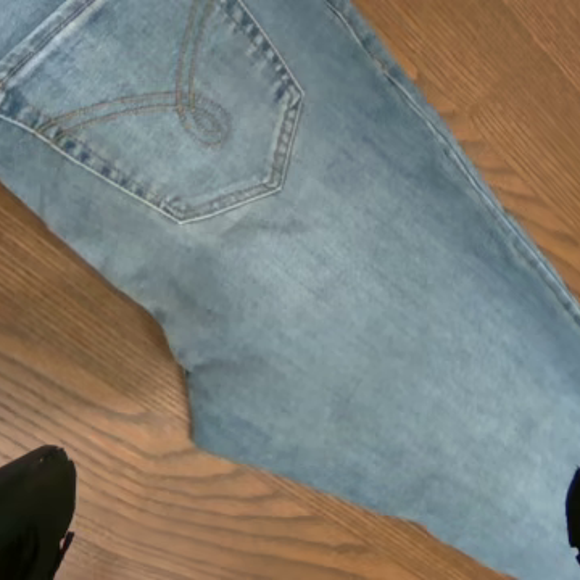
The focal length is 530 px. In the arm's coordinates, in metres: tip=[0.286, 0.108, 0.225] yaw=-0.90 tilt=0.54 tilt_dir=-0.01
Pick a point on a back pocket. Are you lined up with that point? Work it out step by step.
Back pocket: pixel (147, 82)
Going straight down, the gripper lands at: (187, 331)
Gap right in the image ≈ -0.023 m
Gap up in the image ≈ 0.145 m
Image right, in the arm's axes = (cos(yaw), sin(yaw)) = (cos(-0.90), sin(-0.90)) = (0.622, -0.783)
Image up, in the arm's axes = (-sin(yaw), cos(yaw)) = (0.783, 0.622)
Move = gap right × image right + gap up × image up = -0.023 × (0.622, -0.783) + 0.145 × (0.783, 0.622) = (0.099, 0.108) m
Goal = tip + move = (0.286, 0.108) + (0.099, 0.108) = (0.385, 0.216) m
Length of the move = √(0.099² + 0.108²) = 0.147 m
Lined up (within 0.02 m)? 0.147 ≥ 0.02, so no
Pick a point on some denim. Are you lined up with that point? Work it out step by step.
Denim: pixel (215, 136)
Going straight down, the gripper lands at: (187, 331)
Gap right in the image ≈ 0.016 m
Gap up in the image ≈ 0.118 m
Image right, in the arm's axes = (cos(yaw), sin(yaw)) = (cos(-0.90), sin(-0.90)) = (0.622, -0.783)
Image up, in the arm's axes = (-sin(yaw), cos(yaw)) = (0.783, 0.622)
Move = gap right × image right + gap up × image up = 0.016 × (0.622, -0.783) + 0.118 × (0.783, 0.622) = (0.102, 0.061) m
Goal = tip + move = (0.286, 0.108) + (0.102, 0.061) = (0.388, 0.169) m
Length of the move = √(0.102² + 0.061²) = 0.119 m
Lined up (within 0.02 m)? 0.119 ≥ 0.02, so no
